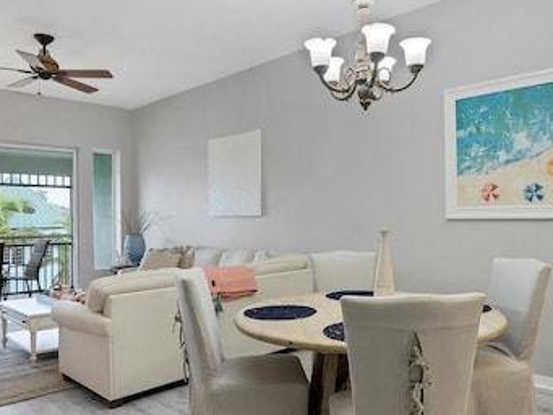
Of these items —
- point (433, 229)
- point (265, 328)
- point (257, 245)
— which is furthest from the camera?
point (257, 245)

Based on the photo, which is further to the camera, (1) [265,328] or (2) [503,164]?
(2) [503,164]

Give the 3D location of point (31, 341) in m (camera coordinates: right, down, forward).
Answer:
(-1.99, 1.10, 4.15)

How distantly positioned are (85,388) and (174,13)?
294 cm

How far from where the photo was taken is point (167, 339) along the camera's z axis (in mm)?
3416

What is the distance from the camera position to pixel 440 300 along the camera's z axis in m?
1.49

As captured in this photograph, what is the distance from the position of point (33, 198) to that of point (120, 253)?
135 cm

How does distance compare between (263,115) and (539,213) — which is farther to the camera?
(263,115)

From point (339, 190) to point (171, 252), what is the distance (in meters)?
2.37

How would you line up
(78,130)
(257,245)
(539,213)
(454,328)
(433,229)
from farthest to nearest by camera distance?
(78,130) → (257,245) → (433,229) → (539,213) → (454,328)

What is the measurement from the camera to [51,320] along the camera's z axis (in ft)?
13.9

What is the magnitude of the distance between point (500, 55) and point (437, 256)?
5.02 feet

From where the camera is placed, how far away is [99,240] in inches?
290

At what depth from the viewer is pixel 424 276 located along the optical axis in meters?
3.82

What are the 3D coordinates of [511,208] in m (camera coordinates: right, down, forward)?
(1.63, 0.01, 3.31)

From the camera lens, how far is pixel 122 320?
10.4 feet

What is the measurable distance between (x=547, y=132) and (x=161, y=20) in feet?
10.3

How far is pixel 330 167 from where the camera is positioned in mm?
4622

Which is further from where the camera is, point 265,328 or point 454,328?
point 265,328

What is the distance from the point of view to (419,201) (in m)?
3.87

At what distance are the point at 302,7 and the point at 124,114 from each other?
14.1ft

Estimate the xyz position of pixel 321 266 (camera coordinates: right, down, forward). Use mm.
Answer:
(326, 417, 3435)

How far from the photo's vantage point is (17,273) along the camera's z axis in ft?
22.1
